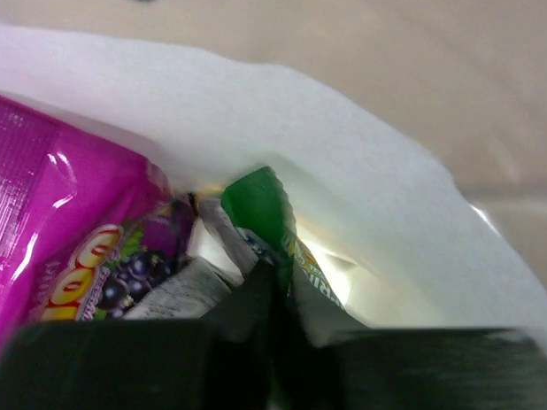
Tell me the distance from the camera to the magenta packet seen at (x=63, y=225). Answer: 0.115 m
what depth is the spot at pixel (x=70, y=246) at Answer: 0.119 m
Quick check: how far is the green packet seen at (x=258, y=202) from the spot at pixel (x=80, y=295)? Answer: 0.068 m
How far is the green packet seen at (x=258, y=202) from me, looking through this camera? Answer: 0.129 m
delta depth the spot at pixel (x=99, y=265) vs the spot at pixel (x=116, y=331)? Answer: 0.089 m
Compute the depth of the spot at pixel (x=129, y=197) in camera coordinates. Answer: 0.133 m
